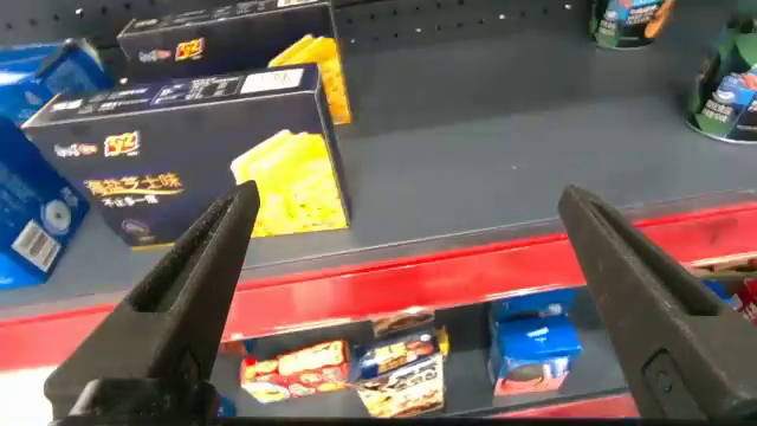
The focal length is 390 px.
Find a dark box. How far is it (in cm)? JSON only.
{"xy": [156, 143], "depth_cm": 21.0}
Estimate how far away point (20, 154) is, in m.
0.256
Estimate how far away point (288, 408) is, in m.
0.590
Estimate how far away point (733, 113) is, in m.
0.273
